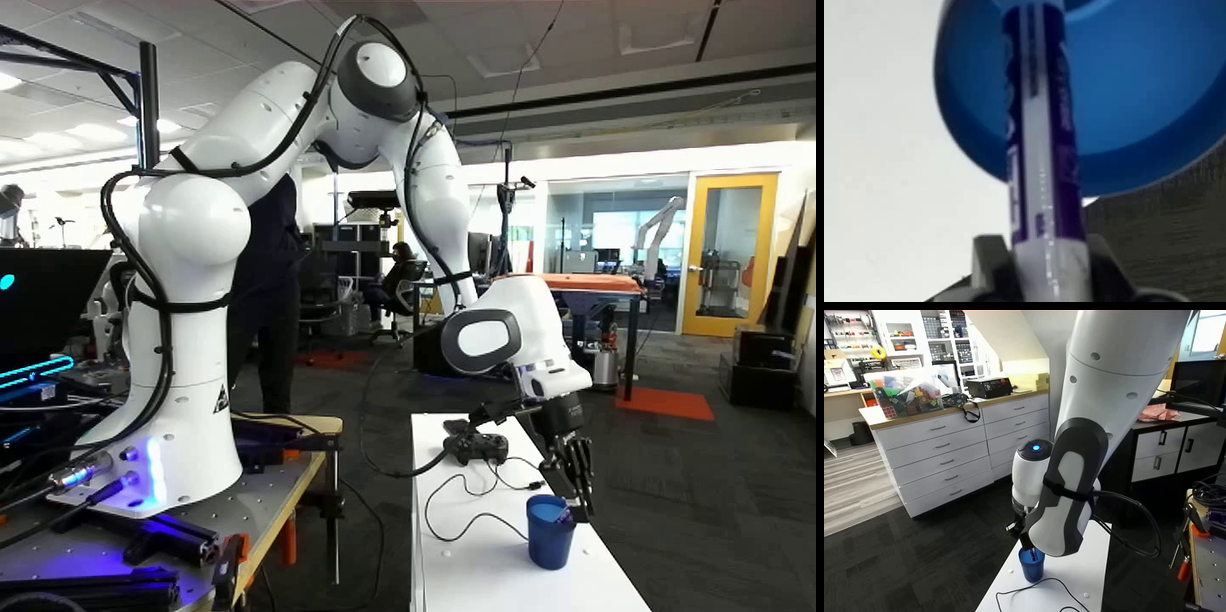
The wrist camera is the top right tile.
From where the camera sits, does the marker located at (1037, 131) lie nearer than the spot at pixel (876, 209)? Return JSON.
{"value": true}
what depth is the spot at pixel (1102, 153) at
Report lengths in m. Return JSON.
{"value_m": 0.186}
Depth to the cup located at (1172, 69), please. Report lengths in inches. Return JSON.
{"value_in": 7.2}
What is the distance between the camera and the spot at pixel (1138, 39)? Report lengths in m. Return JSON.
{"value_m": 0.195}
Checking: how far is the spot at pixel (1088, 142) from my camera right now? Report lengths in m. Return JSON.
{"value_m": 0.189}
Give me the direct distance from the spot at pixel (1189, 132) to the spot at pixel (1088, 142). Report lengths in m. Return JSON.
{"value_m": 0.028}
